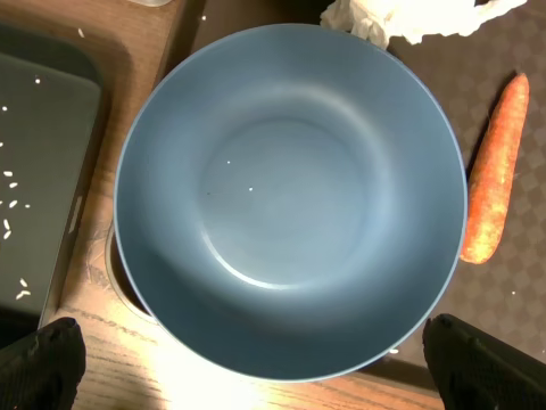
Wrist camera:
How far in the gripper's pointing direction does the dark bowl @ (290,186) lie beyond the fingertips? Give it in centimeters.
16.2 cm along the approach axis.
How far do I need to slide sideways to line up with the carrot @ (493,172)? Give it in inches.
My estimate is 6.3 in to the right.
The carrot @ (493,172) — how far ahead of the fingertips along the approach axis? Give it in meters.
Around 0.159 m to go.
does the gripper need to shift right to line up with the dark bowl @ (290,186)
Yes.
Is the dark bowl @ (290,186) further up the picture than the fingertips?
Yes.
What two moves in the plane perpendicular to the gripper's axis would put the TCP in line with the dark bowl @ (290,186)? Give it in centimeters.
Move 2.7 cm to the right and 2.7 cm down.
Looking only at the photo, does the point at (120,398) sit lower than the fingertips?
Yes.
